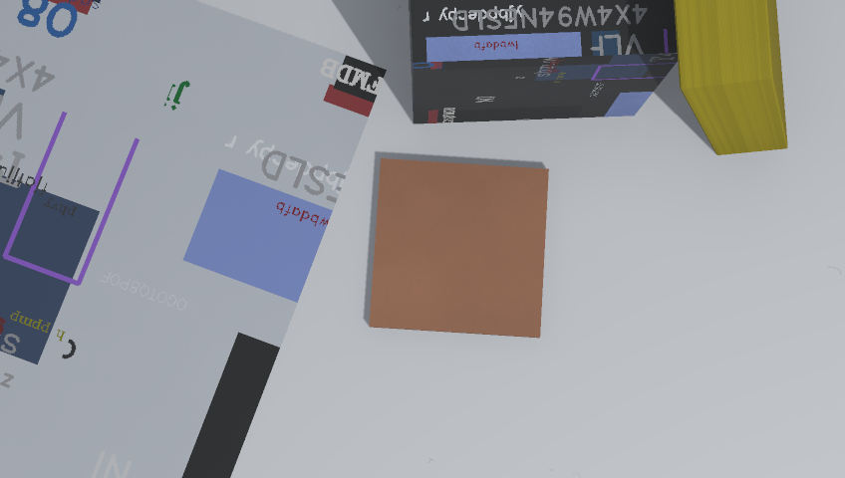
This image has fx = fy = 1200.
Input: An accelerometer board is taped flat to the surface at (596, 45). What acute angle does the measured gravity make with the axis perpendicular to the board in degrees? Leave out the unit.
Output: 0
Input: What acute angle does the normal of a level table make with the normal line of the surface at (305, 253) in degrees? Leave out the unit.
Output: 0
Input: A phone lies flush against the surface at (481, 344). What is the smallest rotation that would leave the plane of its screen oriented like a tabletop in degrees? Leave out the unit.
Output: 0
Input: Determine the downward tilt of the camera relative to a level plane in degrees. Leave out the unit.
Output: 83
